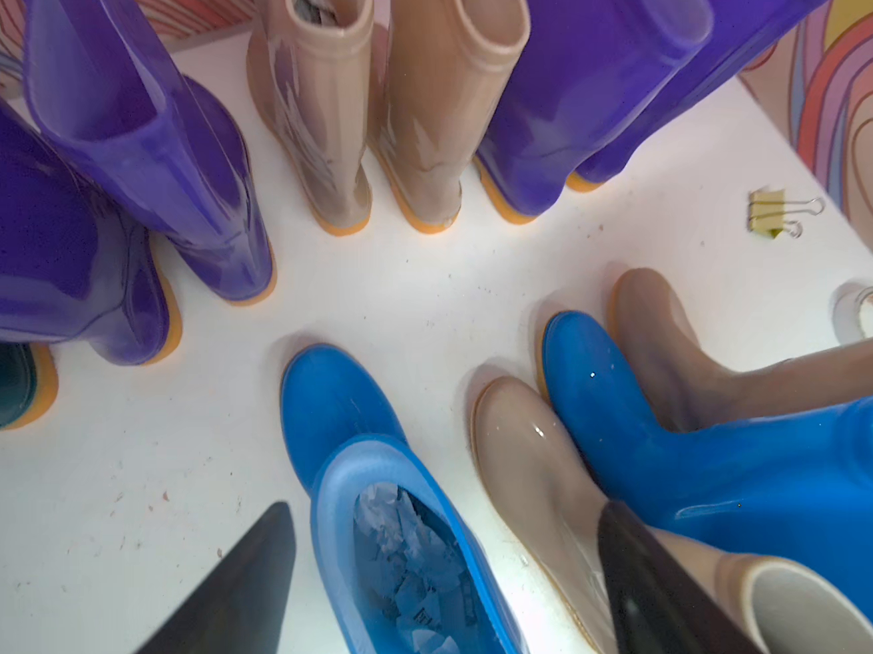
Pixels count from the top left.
Query: Determine the axial distance between the fingertips and the beige rain boot at [792, 612]. Measure in mm. Spell it out.
Result: thirty-five millimetres
Query: Tell the distance of the fingers tips to the blue boot at [423, 618]. Measure in mm. Spell it out.
Result: two hundred six millimetres
Query: Is the beige rain boot at [792, 612] leftwards compared to the claw?
Result: no
